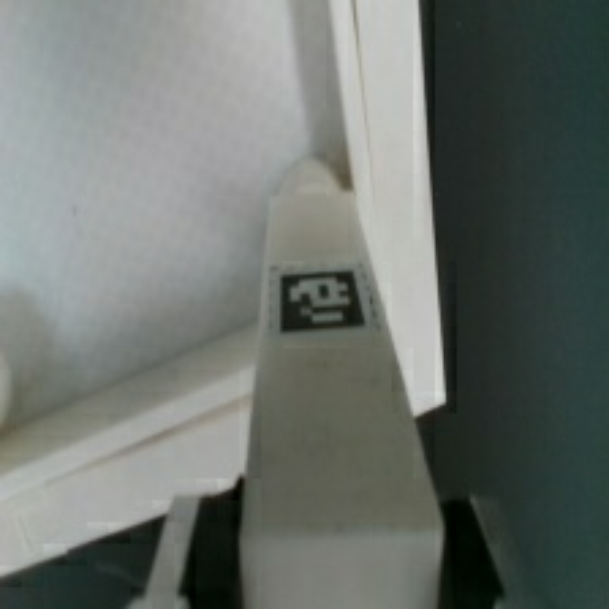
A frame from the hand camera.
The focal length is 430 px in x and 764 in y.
Not the pixel distance, the real one: how far is the spot at pixel (447, 477) from the spot at pixel (246, 270)? No need to be exact. Don't use digits. -> one hundred twenty millimetres
Depth estimate for the spot at pixel (164, 199), please. No need to be exact. Don't use digits. -> one hundred eighty-eight millimetres
The spot at pixel (115, 145): more than 260 millimetres from the lens or not? -> no
how far the spot at pixel (164, 199) from the spot at pixel (191, 180)
No need to be exact. Don't use digits. -> thirteen millimetres
For this image, is the camera closer to the spot at pixel (246, 270) or not, when compared with the spot at pixel (406, 112)? -> no
How far is the spot at pixel (82, 248) from where the picture was taken? No need to be exact. Don't use digits. -> one hundred ninety-two millimetres
